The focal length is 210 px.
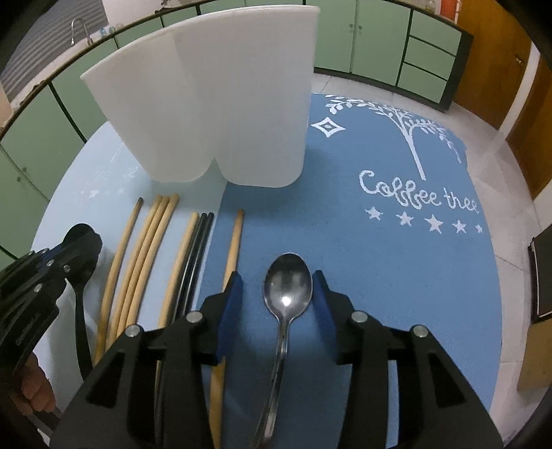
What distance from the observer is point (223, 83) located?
0.284ft

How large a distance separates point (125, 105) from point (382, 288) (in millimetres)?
203

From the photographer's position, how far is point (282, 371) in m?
0.096

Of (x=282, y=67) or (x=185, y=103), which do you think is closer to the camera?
(x=282, y=67)

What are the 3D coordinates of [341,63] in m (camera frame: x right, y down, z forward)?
(0.480, -1.226, 1.195)

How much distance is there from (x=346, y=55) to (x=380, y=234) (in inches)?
65.12

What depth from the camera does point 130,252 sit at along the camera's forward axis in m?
0.137

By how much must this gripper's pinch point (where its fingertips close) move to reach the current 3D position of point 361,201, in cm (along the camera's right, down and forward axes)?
(6.0, -5.4, 1.7)

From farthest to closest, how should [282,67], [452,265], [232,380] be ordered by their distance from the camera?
[452,265] → [232,380] → [282,67]

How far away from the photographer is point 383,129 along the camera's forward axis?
0.187m

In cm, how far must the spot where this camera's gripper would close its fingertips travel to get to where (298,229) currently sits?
3.8

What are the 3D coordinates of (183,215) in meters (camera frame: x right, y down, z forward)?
(-0.071, -0.008, 0.150)

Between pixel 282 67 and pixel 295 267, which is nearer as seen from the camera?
pixel 282 67

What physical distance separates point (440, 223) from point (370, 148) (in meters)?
0.093

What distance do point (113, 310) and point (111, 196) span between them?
11.9cm

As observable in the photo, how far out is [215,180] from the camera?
0.164 metres

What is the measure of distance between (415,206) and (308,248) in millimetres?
95

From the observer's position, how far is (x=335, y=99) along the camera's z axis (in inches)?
8.45

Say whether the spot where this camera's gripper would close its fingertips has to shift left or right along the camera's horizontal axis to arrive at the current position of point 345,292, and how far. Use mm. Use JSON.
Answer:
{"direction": "right", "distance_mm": 40}

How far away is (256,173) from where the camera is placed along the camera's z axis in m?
0.148

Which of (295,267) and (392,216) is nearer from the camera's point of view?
(295,267)

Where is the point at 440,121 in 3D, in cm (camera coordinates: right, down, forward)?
(117.5, -74.9, 103.9)

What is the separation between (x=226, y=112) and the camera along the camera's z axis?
0.106 m

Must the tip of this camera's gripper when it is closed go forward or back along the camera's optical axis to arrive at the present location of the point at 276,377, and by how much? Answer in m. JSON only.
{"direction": "back", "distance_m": 0.035}

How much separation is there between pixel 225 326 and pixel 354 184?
0.134 meters

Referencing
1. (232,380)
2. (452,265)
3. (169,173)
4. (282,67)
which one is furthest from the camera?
(169,173)

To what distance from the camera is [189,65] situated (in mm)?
77
